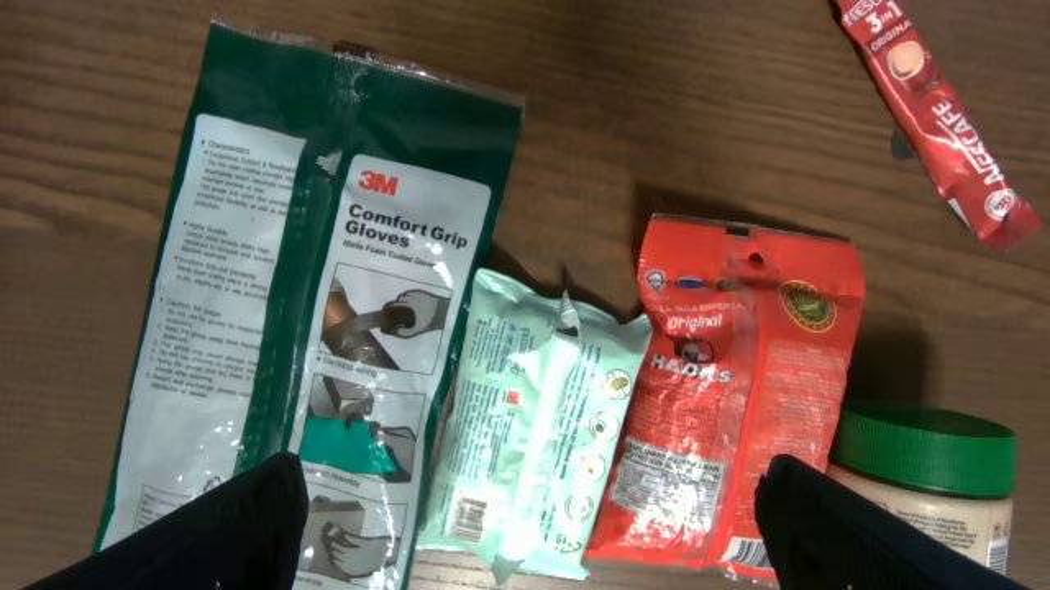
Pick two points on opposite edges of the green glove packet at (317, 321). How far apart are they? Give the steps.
Physical span ≈ 13.1 cm
Endpoints: (153, 285), (456, 352)
Span in the image = sqrt((456 - 153)^2 + (352 - 285)^2) = 310 px
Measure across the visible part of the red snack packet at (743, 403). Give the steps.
Physical span ≈ 8.9 cm
Endpoints: (636, 385), (837, 419)
Span in the image = sqrt((837 - 636)^2 + (419 - 385)^2) = 204 px
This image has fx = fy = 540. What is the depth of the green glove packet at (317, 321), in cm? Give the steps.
Distance from the camera = focal length * physical span / span in the image = 540 * 13.1 / 310 = 22.8 cm
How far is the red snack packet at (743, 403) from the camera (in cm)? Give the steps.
Distance from the camera = focal length * physical span / span in the image = 540 * 8.9 / 204 = 23.6 cm
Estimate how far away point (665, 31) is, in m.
0.249
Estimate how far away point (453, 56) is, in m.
0.240
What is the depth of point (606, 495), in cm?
23.4
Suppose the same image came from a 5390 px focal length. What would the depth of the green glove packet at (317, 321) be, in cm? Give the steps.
Distance from the camera = focal length * physical span / span in the image = 5390 * 13.1 / 310 = 227.8 cm
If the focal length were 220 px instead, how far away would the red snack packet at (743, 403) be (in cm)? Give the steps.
Distance from the camera = focal length * physical span / span in the image = 220 * 8.9 / 204 = 9.6 cm
